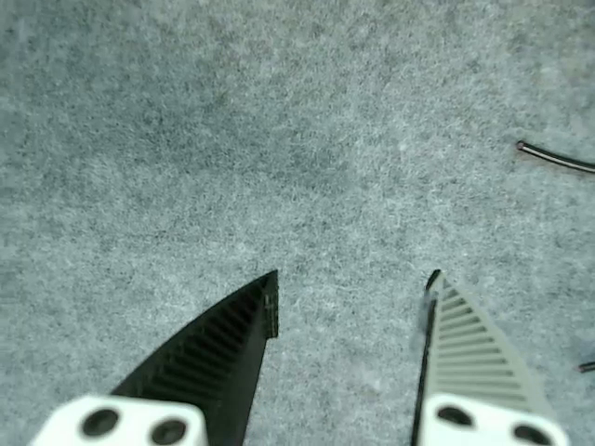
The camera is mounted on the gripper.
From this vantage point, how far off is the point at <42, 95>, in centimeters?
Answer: 16.5
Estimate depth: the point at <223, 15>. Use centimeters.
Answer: 15.5
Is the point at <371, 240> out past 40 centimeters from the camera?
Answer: no
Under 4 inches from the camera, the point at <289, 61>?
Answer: no
